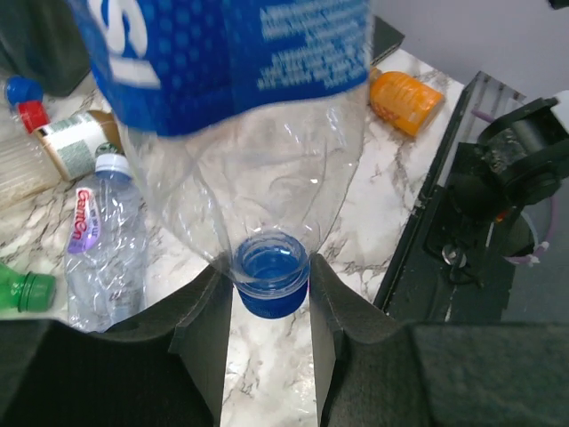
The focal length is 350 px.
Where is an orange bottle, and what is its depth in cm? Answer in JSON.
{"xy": [405, 102], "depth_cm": 45.9}
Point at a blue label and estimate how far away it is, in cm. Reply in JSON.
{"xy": [180, 66], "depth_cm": 7.1}
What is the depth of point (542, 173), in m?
0.328
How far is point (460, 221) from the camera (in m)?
0.435
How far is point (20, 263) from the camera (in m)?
0.298
